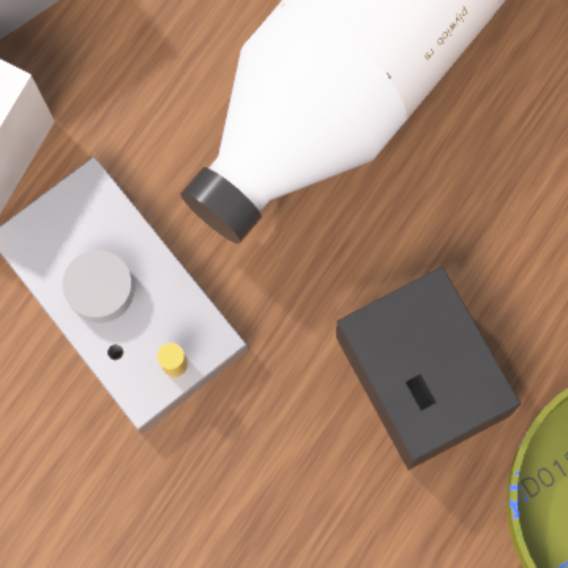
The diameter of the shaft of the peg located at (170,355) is 1.0 cm.
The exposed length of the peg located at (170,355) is 1.7 cm.
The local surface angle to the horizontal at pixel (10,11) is 90°.
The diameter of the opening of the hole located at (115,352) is 0.6 cm.
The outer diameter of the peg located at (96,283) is 2.7 cm.
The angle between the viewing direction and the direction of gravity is 14°.
